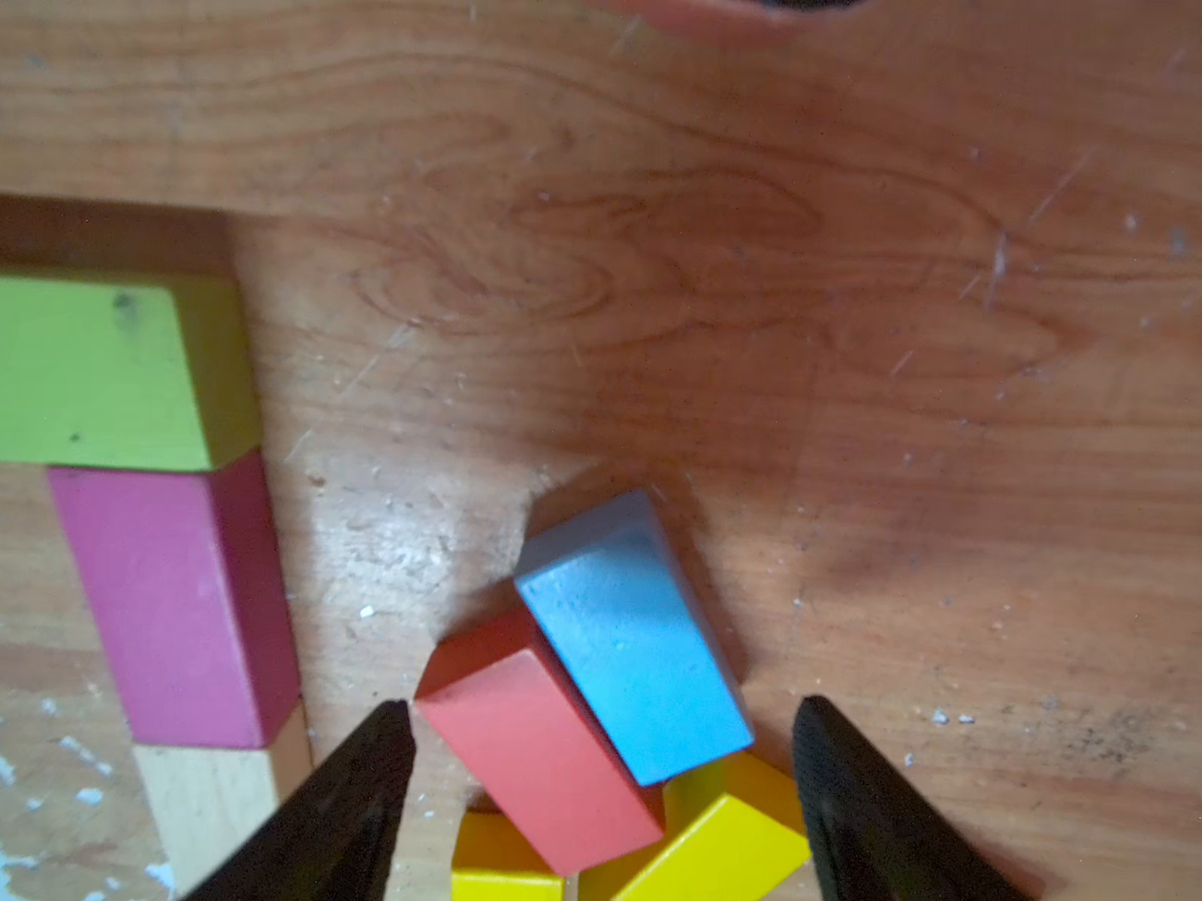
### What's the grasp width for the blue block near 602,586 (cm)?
2.9 cm

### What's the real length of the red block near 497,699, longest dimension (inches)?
2.5 in

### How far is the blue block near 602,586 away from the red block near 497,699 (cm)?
3.4 cm

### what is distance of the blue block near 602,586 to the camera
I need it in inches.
3.8 in

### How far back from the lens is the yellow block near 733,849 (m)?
0.121 m

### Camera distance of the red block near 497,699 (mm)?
106 mm

